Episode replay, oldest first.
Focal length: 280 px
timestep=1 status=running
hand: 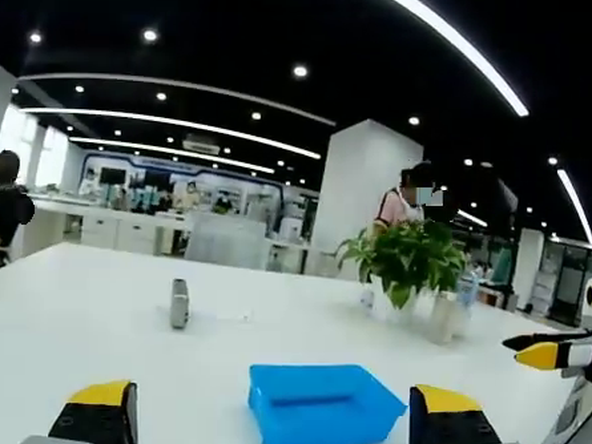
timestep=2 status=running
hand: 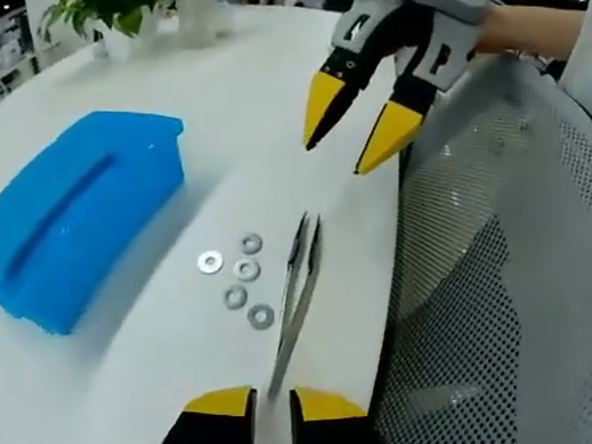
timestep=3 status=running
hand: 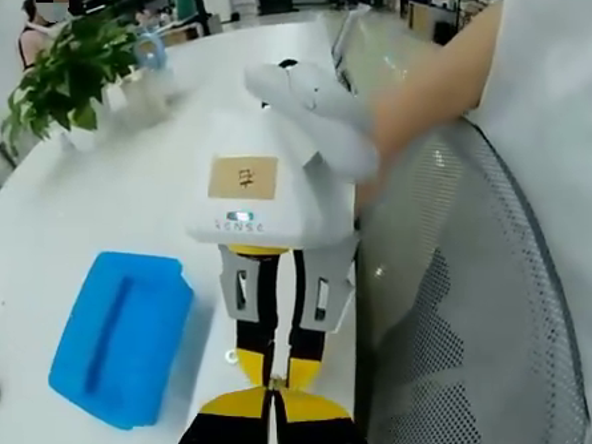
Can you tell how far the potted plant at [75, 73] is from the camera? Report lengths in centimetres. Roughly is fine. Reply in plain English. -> 38 centimetres.
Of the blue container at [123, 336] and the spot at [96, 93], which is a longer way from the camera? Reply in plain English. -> The spot at [96, 93] sits farther back.
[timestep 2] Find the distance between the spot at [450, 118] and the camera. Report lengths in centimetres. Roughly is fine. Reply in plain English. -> I'd say 23 centimetres.
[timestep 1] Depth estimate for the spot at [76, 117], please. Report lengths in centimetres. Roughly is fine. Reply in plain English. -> 399 centimetres, roughly.
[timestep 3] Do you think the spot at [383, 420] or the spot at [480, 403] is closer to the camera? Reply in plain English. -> It's the spot at [480, 403].
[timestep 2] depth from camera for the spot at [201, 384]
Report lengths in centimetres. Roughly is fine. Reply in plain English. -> Estimated at 12 centimetres.
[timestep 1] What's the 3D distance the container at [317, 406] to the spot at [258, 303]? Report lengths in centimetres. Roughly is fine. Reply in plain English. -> Best guess: 44 centimetres.
